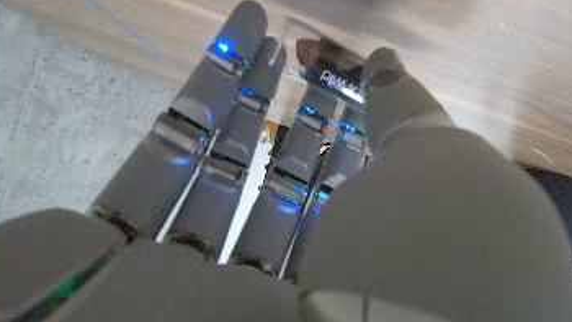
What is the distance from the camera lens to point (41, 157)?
0.642 metres

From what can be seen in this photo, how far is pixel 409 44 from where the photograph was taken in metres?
0.165

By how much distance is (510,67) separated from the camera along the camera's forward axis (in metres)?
0.150

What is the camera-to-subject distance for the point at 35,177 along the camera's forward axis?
637 mm

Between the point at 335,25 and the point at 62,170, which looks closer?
the point at 335,25

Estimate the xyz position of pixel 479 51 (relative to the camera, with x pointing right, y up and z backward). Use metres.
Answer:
(0.081, 0.042, -0.147)

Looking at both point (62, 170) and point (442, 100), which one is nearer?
point (442, 100)

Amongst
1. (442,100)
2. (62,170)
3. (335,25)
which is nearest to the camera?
(335,25)

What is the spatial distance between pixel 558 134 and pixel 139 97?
2.871 ft

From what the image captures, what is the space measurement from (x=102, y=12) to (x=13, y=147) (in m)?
0.368

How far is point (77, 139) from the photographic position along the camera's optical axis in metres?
0.720

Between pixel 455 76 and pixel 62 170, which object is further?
pixel 62 170

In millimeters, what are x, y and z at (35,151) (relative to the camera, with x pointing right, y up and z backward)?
(-401, 12, -620)

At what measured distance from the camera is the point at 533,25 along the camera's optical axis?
0.117 metres

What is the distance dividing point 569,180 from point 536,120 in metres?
0.144

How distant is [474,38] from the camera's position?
0.457 feet

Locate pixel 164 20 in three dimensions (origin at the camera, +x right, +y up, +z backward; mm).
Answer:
(-89, 96, -283)

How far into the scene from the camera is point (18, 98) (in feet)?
1.849

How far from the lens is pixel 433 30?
145 millimetres

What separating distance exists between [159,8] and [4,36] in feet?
1.261

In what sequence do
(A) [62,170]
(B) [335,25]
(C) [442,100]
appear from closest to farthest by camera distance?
(B) [335,25] < (C) [442,100] < (A) [62,170]

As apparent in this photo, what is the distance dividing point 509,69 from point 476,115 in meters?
0.083

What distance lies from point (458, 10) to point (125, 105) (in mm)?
845
